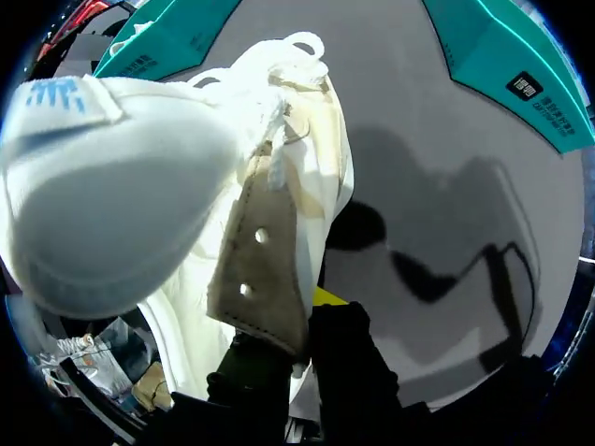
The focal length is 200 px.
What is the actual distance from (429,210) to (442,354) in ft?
0.72

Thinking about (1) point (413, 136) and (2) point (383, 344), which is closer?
(1) point (413, 136)

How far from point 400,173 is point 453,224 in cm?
9.0

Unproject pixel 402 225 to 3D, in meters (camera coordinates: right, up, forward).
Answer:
(0.114, -0.004, 0.195)

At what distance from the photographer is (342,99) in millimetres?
198

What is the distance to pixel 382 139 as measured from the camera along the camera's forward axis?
193 millimetres

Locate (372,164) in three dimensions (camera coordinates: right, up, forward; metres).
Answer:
(0.082, 0.063, 0.198)

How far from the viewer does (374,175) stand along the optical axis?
0.20 m

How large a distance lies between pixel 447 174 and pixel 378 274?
0.14 m

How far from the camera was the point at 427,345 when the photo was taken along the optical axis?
0.19 m

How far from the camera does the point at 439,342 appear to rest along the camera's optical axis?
0.610ft

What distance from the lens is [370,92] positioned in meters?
0.19

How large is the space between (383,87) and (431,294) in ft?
0.85

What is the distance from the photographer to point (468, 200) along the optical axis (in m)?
0.17

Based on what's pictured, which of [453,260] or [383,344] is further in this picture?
[383,344]

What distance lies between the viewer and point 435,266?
7.36 inches

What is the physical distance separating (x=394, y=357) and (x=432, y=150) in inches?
10.70

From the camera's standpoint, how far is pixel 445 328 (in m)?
0.18

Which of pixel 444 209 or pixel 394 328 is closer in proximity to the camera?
pixel 444 209

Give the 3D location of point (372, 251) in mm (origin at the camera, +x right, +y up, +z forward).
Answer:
(82, -32, 204)

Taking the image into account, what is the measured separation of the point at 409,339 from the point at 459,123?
288 millimetres
